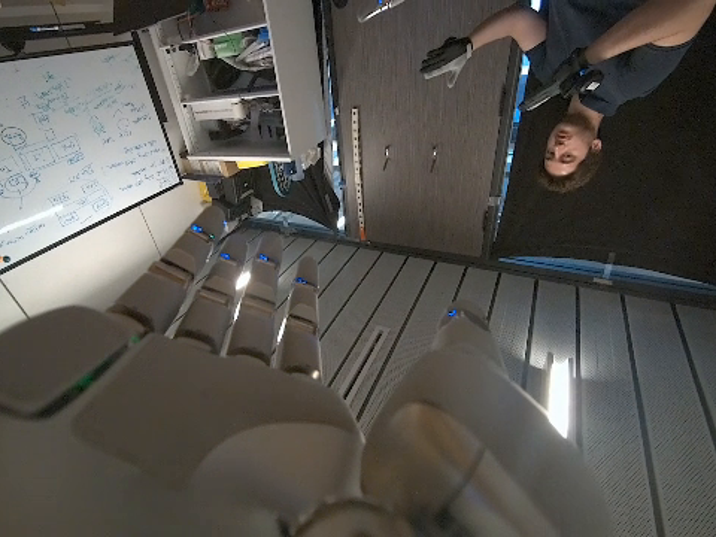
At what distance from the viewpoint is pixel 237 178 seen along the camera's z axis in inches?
76.87

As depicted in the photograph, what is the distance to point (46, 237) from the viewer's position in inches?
50.85

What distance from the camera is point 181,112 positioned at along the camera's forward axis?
1745 mm

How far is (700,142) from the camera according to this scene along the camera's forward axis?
1.436 metres

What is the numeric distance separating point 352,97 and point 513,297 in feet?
4.045

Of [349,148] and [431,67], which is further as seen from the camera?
[349,148]

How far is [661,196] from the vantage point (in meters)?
1.544

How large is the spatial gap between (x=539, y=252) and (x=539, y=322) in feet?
1.223

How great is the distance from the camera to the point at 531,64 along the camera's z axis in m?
1.381

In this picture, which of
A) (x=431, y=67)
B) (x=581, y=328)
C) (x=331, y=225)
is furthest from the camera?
(x=331, y=225)

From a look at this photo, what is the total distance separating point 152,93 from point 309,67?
2.648 feet

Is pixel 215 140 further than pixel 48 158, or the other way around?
pixel 215 140

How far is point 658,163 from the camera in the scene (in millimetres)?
1497

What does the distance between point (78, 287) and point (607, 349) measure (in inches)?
96.56

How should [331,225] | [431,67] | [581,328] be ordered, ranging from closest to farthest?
[431,67]
[581,328]
[331,225]

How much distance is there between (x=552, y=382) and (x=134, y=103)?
2163 mm

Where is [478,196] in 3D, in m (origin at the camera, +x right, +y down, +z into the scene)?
(0.586, -0.335, 1.777)

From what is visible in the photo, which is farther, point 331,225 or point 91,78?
point 331,225

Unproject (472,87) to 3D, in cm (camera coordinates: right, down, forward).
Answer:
(48.9, -74.1, 157.0)

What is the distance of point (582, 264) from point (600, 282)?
0.342 ft

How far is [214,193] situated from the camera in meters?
2.033

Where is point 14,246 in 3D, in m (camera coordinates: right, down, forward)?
(-1.445, -0.086, 1.203)

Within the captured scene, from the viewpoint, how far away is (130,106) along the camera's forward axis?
1495mm
